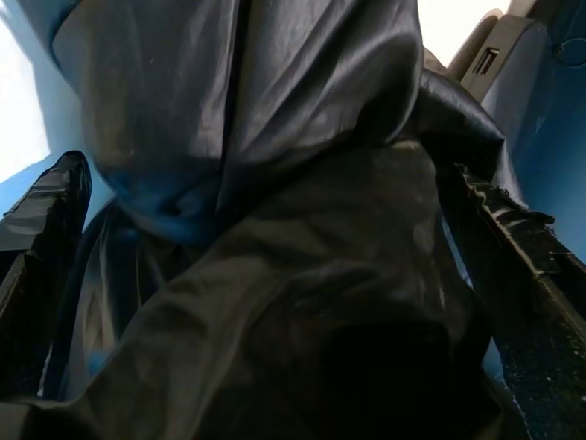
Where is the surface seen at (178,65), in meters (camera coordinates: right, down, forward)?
(-0.019, -0.026, 0.078)

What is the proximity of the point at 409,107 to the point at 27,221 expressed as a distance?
0.076 metres

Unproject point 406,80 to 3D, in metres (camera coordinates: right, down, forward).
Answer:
(0.021, -0.026, 0.091)

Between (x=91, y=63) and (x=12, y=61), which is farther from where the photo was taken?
(x=12, y=61)

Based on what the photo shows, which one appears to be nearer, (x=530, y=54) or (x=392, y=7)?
(x=392, y=7)

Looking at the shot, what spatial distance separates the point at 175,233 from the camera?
9.8cm

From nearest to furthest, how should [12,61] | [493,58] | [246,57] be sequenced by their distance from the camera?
[246,57] < [12,61] < [493,58]

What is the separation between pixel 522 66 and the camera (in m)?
0.232

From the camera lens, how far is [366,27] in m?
0.082

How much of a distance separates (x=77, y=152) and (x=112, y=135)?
0.049 metres

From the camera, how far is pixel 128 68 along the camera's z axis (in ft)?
0.263

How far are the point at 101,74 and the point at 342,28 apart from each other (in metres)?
0.042

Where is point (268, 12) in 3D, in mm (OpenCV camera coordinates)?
(-4, -33, 76)

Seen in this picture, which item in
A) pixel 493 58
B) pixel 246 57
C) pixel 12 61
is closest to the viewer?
pixel 246 57

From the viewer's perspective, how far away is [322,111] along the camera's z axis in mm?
85

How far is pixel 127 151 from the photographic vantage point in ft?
0.267

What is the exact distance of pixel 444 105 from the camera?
11.2 centimetres

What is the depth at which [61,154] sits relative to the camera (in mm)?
124

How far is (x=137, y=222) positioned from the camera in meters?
0.099

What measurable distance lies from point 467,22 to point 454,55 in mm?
15

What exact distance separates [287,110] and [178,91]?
19mm

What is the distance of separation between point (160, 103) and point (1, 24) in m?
0.050

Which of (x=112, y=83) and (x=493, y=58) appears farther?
(x=493, y=58)
